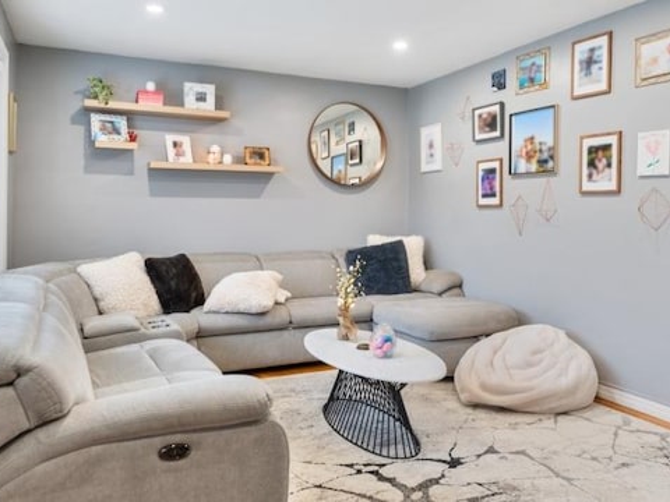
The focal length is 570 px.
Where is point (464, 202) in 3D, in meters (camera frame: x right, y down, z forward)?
(1.12, -0.42, 4.83)

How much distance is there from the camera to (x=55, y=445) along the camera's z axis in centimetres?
155

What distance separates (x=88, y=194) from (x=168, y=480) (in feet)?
11.1

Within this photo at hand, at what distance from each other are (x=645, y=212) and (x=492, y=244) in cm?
138

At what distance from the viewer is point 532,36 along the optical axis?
12.9 feet

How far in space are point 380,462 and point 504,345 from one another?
1.36 m

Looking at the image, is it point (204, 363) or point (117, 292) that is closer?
point (204, 363)

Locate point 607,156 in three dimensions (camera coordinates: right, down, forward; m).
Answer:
(1.73, -0.60, 3.50)

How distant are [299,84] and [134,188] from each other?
1.73 m

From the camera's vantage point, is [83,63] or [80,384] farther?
[83,63]

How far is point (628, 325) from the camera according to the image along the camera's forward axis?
3.39 m

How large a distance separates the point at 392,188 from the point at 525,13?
2.40 m

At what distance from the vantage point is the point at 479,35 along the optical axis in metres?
3.92

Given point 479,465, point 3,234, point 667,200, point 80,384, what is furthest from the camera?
point 3,234

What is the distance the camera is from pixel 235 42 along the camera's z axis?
13.6ft

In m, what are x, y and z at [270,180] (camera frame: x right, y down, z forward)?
(-0.58, -0.63, 5.11)

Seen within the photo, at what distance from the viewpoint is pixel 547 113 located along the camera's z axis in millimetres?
3947

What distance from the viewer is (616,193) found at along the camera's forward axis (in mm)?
3454

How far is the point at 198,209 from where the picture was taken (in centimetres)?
486

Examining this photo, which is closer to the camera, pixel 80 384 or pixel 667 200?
pixel 80 384

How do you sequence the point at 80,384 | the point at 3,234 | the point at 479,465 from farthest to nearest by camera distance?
the point at 3,234
the point at 479,465
the point at 80,384

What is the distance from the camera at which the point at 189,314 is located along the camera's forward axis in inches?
160

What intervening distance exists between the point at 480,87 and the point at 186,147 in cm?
248
